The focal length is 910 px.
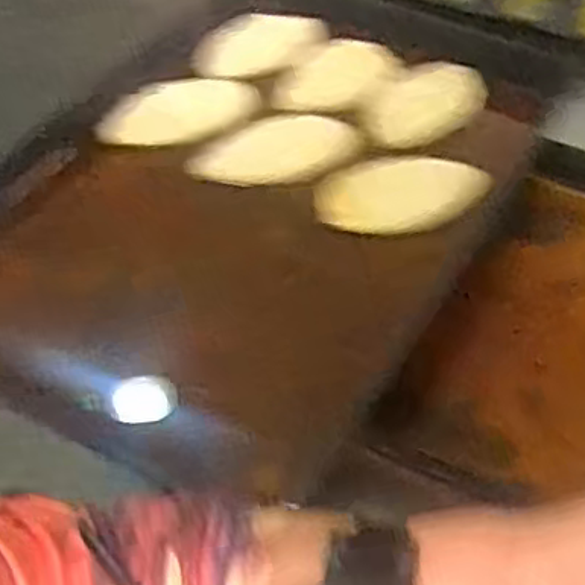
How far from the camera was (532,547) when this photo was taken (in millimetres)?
350

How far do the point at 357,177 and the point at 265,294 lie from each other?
141 mm

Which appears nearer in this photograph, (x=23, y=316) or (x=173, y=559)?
(x=173, y=559)

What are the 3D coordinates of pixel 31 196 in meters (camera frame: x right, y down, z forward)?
(-0.234, -0.086, 0.836)

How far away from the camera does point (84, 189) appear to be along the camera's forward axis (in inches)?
33.38

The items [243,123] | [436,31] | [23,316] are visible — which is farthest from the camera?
[436,31]

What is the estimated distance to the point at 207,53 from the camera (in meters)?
0.929

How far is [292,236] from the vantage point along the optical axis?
819 millimetres

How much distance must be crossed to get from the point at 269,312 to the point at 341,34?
365mm

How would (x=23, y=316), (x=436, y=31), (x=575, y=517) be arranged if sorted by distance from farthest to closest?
(x=436, y=31)
(x=23, y=316)
(x=575, y=517)

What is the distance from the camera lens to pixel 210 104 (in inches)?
35.81

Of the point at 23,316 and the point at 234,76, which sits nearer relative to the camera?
the point at 23,316

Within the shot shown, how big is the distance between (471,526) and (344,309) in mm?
450

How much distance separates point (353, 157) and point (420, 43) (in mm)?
241

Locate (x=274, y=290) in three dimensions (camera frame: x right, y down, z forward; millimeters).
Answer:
(-16, -1, 810)

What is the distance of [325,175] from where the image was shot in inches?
33.08

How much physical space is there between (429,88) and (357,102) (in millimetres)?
81

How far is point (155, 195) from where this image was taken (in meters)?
0.851

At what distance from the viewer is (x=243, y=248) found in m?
0.823

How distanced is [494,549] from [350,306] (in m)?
0.463

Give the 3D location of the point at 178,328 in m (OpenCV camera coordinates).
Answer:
(-0.100, 0.032, 0.810)

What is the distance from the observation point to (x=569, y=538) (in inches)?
13.53
